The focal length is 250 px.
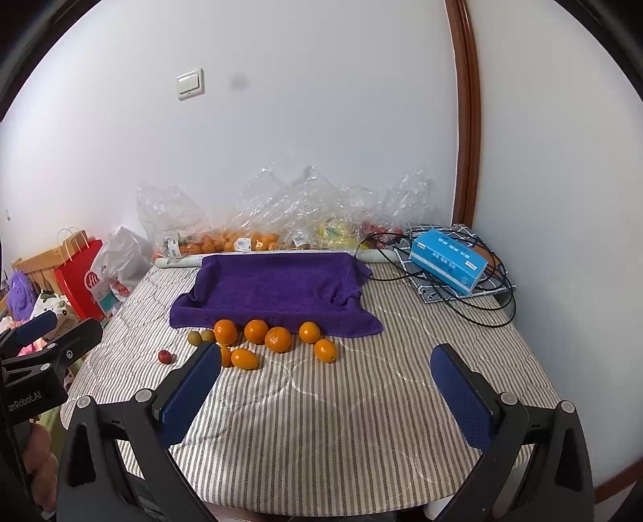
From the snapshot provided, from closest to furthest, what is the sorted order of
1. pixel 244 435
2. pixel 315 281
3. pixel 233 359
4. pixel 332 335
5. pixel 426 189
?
pixel 244 435, pixel 233 359, pixel 332 335, pixel 315 281, pixel 426 189

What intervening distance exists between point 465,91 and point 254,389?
0.846 m

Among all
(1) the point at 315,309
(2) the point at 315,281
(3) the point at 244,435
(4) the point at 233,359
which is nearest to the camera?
(3) the point at 244,435

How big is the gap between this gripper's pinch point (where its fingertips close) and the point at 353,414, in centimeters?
21.0

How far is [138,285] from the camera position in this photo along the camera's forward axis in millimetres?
549

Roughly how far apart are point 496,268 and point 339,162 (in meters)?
0.493

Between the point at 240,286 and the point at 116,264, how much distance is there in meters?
0.487

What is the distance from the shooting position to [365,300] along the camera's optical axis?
18.54 inches

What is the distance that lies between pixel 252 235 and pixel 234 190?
0.150 metres

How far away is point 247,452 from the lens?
0.232 m

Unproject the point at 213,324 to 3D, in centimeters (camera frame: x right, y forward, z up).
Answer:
(-20.2, 40.9, -9.1)

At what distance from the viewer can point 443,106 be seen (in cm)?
53.1

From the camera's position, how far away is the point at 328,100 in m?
0.534

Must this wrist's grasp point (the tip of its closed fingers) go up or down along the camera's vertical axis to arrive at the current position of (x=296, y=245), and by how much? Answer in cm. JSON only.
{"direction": "up", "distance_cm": 10.6}

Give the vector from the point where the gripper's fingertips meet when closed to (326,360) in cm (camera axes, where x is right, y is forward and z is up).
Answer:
(0.0, 21.6, -8.9)

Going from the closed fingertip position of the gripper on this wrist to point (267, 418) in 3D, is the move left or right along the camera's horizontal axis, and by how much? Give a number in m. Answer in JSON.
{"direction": "left", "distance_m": 0.076}

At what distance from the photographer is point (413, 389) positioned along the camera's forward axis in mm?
301

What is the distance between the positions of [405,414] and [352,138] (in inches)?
24.85

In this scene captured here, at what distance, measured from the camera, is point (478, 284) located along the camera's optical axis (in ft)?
1.535

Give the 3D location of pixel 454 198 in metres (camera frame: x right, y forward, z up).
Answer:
(0.403, 0.681, 0.236)

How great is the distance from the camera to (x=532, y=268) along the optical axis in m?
0.397

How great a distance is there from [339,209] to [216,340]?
1.348 ft

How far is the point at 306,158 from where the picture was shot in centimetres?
61.8

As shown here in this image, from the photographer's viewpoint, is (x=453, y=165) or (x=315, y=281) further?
(x=453, y=165)

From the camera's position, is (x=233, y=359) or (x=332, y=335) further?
(x=332, y=335)

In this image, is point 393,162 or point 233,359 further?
point 393,162

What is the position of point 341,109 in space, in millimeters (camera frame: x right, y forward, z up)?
(41, 548, 431)
